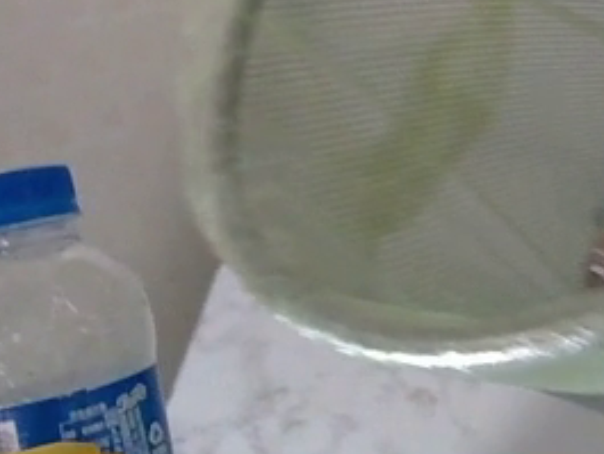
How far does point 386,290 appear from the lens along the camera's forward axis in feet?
0.880

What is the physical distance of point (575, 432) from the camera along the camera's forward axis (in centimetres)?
47.1

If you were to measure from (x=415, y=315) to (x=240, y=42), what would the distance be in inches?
5.92

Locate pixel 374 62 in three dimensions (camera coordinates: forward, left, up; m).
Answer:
(0.342, -0.028, 0.063)

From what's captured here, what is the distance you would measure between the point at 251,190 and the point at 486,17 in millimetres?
153

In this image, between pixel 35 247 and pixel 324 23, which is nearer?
pixel 35 247

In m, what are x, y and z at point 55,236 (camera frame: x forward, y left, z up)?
(0.309, 0.078, -0.002)

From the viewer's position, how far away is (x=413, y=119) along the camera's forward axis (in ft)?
1.158

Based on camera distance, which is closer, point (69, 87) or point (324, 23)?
point (324, 23)

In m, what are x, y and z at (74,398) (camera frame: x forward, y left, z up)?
(0.295, 0.068, -0.052)

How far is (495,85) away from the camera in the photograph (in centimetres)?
38.0

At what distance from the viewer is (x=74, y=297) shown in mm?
302

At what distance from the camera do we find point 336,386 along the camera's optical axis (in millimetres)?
629

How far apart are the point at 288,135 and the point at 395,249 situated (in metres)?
0.053

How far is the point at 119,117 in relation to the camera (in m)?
0.821

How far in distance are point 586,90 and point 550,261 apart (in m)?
0.085

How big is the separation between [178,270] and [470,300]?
1.857 feet

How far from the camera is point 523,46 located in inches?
14.95

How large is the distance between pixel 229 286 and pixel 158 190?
0.124 meters

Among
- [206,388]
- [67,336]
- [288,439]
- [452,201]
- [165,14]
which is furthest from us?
[165,14]

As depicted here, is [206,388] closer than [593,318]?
No

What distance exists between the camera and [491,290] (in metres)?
0.333

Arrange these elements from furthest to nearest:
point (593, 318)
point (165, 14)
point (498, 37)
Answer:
point (165, 14) > point (498, 37) > point (593, 318)
